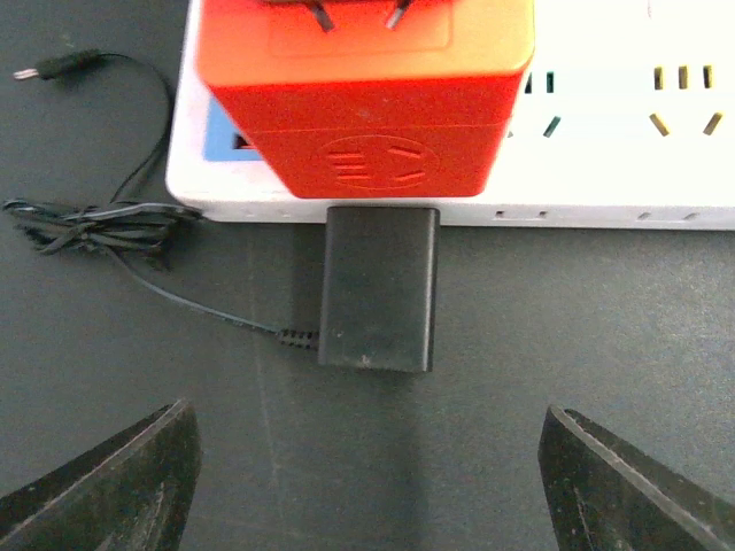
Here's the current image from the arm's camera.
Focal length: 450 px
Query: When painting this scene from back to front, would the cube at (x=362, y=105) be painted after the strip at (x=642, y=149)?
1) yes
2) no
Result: 1
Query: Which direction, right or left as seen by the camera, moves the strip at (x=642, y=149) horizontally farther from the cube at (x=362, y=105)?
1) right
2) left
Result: 1
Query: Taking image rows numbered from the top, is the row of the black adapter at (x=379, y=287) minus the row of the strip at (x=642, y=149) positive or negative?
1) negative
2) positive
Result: 2
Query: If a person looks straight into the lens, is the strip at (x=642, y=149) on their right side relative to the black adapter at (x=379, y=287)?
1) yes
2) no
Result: 2
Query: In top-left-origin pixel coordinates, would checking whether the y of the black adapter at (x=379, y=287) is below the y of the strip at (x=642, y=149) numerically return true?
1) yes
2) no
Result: 2
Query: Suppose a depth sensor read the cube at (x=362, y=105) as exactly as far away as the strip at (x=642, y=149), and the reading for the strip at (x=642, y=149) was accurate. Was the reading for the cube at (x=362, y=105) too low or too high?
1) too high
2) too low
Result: 1
